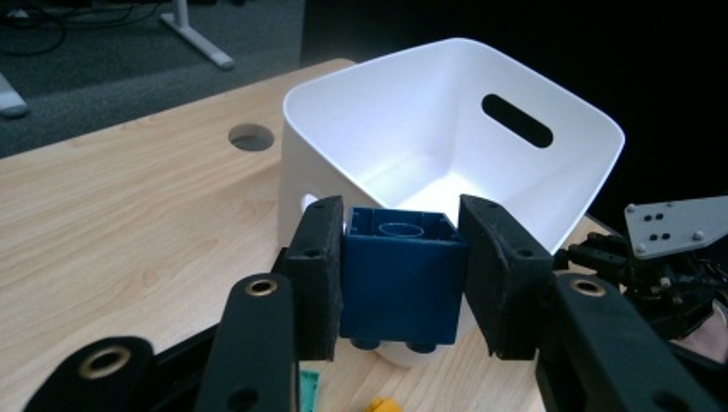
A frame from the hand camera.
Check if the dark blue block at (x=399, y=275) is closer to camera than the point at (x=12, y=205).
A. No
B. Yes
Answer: B
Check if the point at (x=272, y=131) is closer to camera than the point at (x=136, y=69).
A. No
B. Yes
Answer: B
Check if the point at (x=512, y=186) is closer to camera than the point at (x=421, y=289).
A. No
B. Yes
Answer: A
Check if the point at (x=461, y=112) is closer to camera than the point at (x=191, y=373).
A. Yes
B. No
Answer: B
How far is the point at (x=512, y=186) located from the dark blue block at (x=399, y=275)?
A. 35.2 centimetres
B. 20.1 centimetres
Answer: A
